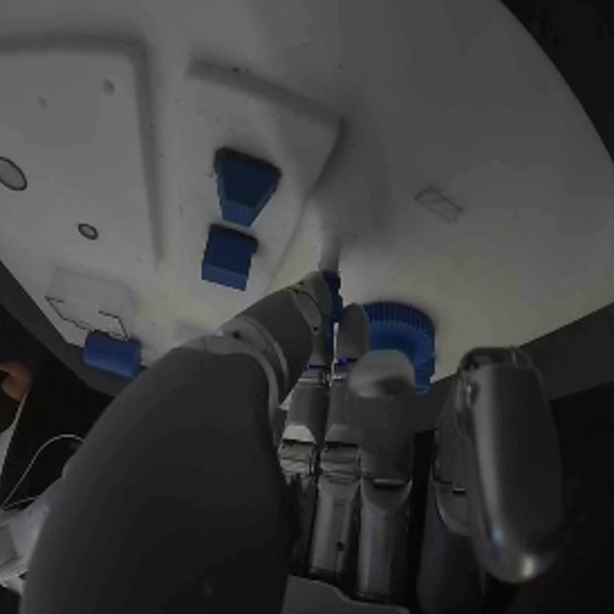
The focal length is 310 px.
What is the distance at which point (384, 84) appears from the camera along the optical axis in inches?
3.59

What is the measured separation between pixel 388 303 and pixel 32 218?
8.44 inches

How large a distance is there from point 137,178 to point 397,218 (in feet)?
0.367

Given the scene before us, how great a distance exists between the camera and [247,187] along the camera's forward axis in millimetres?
104

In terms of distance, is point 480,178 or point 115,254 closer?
point 480,178

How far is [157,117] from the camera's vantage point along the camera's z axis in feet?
0.340

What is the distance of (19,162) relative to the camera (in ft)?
0.328

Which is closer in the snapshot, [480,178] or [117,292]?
[480,178]

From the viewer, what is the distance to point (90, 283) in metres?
0.195

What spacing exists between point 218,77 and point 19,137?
93 millimetres

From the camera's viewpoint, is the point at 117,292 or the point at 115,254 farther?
the point at 117,292

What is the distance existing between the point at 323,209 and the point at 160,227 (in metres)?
0.086

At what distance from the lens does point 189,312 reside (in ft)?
0.734

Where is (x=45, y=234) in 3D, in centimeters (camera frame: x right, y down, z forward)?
(-15.6, -4.6, 14.3)

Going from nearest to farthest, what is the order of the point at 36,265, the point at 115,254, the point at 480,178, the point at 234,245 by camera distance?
the point at 480,178 < the point at 234,245 < the point at 115,254 < the point at 36,265

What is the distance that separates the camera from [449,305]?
17.2 cm

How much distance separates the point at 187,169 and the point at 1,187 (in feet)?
0.375

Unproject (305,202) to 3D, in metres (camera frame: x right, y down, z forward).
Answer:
(0.000, -0.034, 0.123)

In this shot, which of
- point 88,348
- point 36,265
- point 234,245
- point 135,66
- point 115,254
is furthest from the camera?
point 88,348

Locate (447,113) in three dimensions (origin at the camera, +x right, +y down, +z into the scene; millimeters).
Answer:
(48, -53, 94)

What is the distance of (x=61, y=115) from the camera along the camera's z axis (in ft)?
0.287

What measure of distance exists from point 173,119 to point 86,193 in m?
0.057

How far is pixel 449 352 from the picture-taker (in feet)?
0.697
